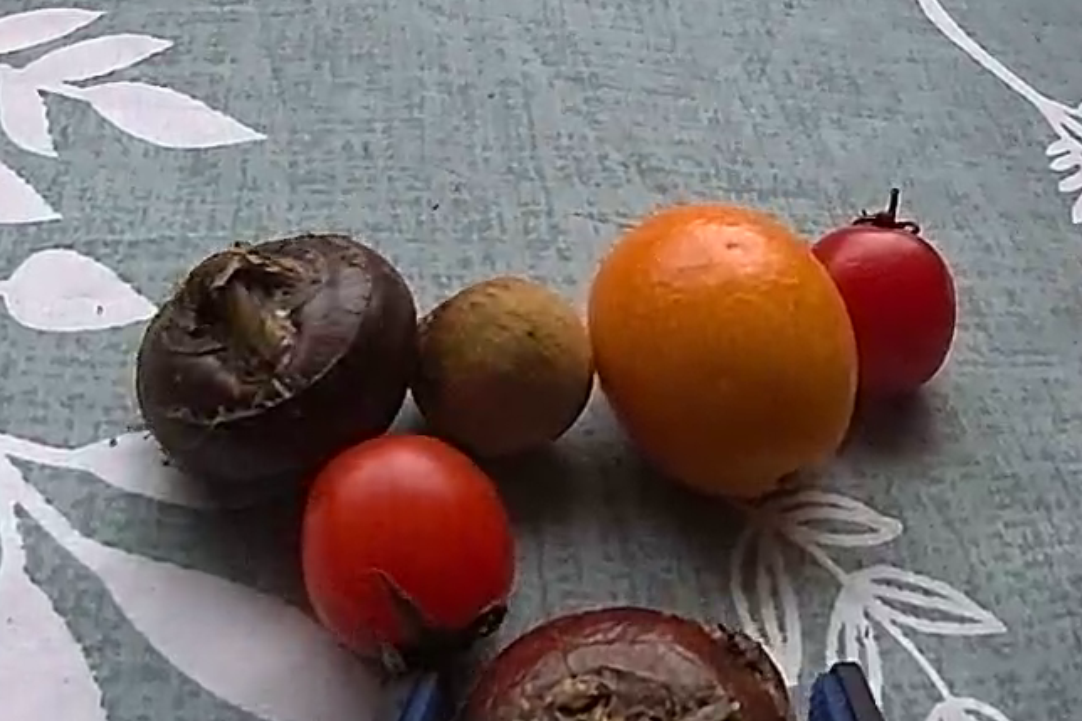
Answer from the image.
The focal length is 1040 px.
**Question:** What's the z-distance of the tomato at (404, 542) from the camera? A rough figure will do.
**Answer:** Around 5 in.

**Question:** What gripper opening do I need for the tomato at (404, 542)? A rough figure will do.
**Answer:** Around 1 in.

